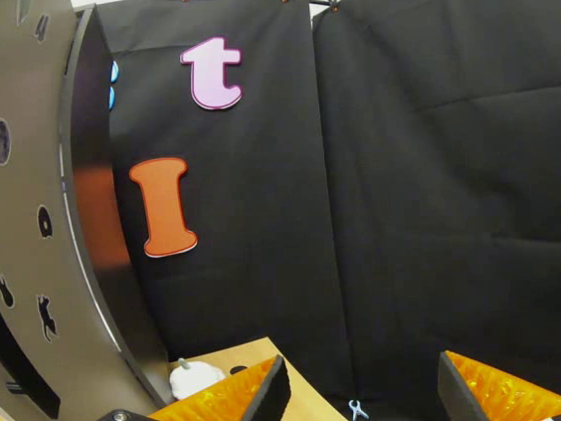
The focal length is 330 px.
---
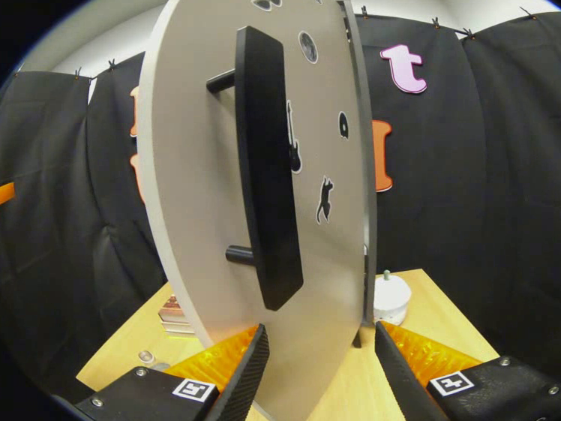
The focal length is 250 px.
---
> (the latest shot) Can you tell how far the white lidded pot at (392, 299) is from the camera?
21in
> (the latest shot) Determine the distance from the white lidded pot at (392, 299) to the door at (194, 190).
24in
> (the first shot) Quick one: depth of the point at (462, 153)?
25in
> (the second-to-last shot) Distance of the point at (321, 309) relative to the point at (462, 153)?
33in
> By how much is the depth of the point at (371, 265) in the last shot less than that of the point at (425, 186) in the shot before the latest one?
13in
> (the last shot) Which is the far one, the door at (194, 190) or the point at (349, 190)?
the point at (349, 190)
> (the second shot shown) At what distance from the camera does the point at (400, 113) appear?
32in
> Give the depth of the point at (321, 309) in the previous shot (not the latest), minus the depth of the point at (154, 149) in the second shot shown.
42in
